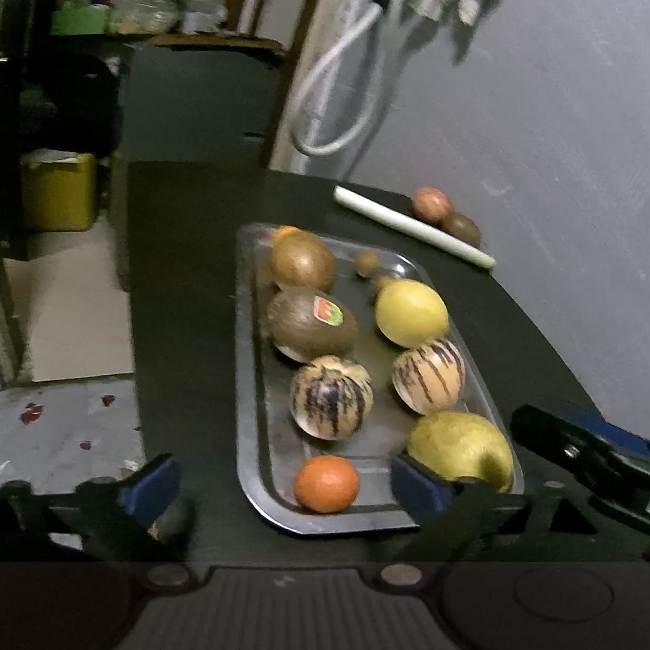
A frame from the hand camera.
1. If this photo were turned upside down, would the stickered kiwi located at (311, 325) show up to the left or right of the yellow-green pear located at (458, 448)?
right
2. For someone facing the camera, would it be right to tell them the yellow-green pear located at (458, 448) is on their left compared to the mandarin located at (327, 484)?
yes
